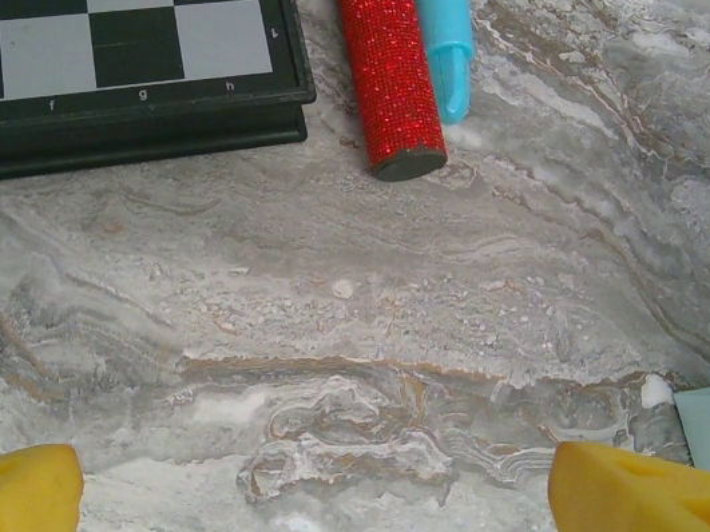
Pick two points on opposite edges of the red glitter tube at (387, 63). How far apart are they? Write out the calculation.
Physical size ≈ 3.9 cm
Edges: (352, 71), (426, 56)
Size in the image = √((426 − 352)² + (71 − 56)²) = 76 px
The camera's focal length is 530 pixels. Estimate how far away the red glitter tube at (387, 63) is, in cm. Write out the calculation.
Distance from the camera = focal length × physical size ÷ size in the image = 530 × 3.9 ÷ 76 = 27.2 cm
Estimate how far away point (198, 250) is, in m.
0.269
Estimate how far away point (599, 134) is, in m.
0.312
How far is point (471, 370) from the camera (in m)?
0.272
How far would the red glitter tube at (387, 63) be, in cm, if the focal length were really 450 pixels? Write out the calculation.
Distance from the camera = focal length × physical size ÷ size in the image = 450 × 3.9 ÷ 76 = 23.1 cm
